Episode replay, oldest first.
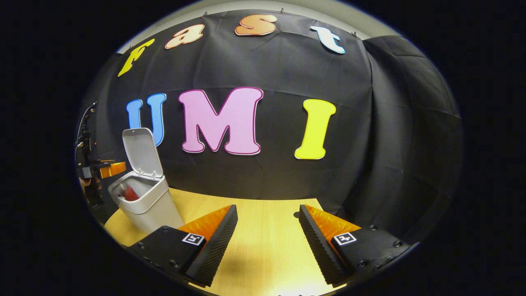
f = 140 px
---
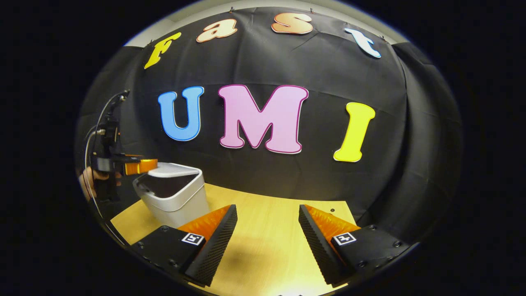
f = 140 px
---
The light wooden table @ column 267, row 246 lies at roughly 0.396 metres from the camera.
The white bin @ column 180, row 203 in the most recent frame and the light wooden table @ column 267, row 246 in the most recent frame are 0.382 metres apart.
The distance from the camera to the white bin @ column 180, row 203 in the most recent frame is 0.282 metres.
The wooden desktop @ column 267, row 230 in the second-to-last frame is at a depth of 0.498 metres.
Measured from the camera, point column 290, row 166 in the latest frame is 0.610 metres away.
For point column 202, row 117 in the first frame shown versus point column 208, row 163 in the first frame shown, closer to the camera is point column 202, row 117 in the first frame shown.
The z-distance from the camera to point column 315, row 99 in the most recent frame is 0.454 metres.
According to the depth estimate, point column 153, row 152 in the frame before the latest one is 0.316 metres from the camera.
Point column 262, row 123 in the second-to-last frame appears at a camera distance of 0.528 metres.
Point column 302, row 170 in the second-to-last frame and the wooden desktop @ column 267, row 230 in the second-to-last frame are 0.378 metres apart.
